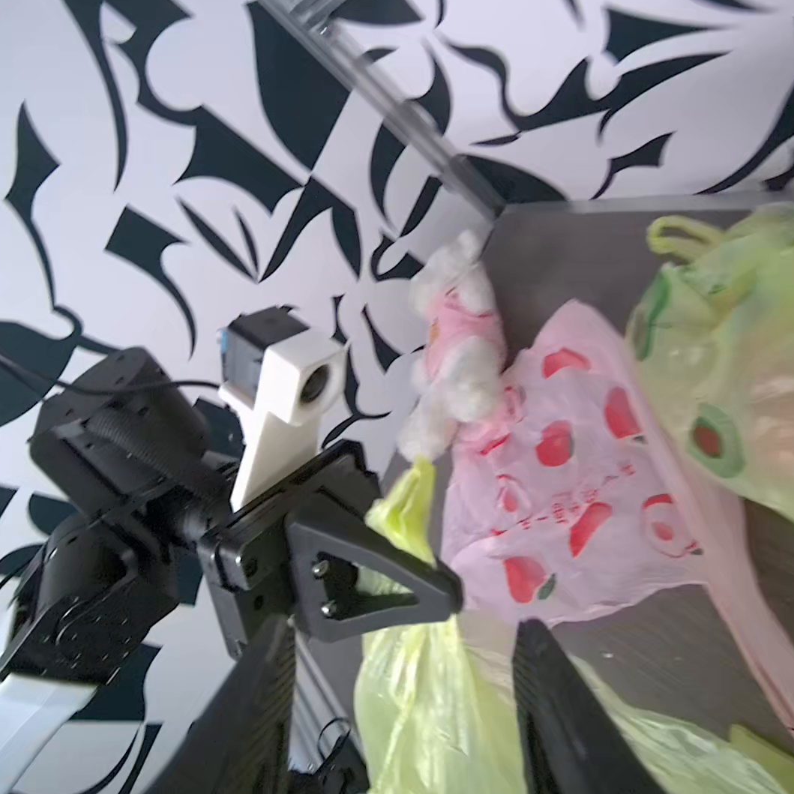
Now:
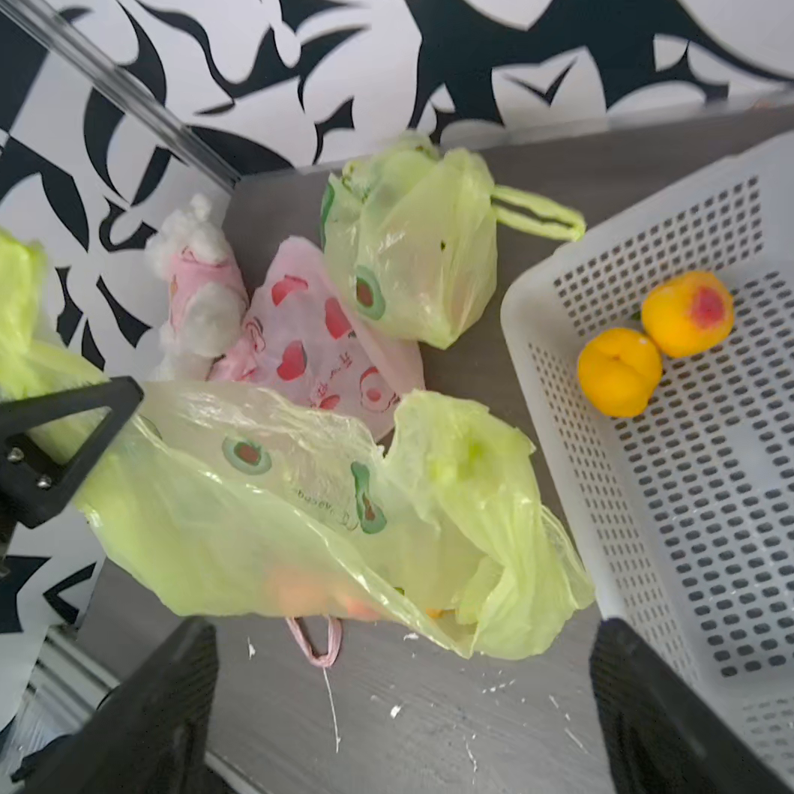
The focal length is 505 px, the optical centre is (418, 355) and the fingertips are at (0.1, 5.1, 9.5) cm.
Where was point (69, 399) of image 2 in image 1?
[396, 562]
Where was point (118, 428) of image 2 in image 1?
[416, 621]
